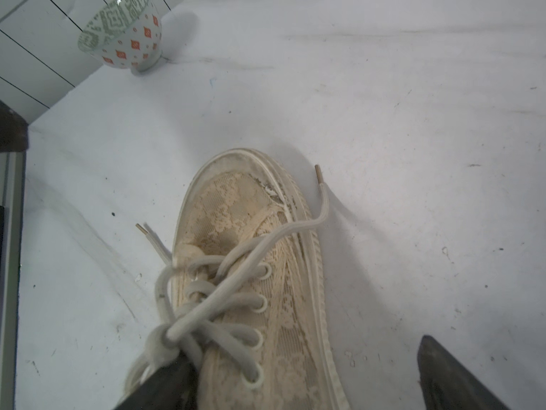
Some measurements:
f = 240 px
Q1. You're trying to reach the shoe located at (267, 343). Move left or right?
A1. left

